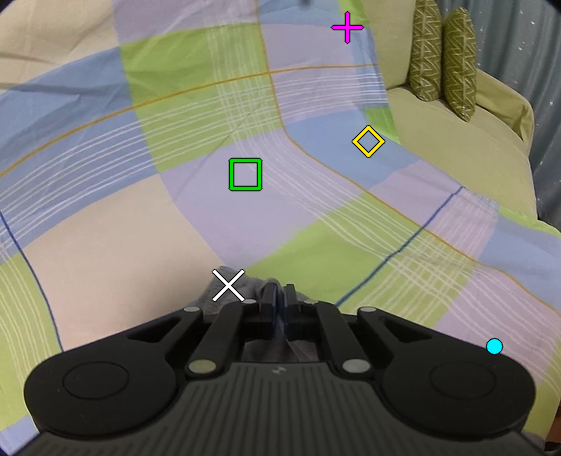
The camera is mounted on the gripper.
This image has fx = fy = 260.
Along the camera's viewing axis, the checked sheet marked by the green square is 11.0 inches out.
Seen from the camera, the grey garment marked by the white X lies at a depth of 7.4 inches.
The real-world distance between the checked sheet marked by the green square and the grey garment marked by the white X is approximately 5.3 inches.
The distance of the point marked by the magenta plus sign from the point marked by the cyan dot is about 18.2 inches.
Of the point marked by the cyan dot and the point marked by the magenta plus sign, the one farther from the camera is the point marked by the magenta plus sign.
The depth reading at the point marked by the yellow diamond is 14.0 inches.
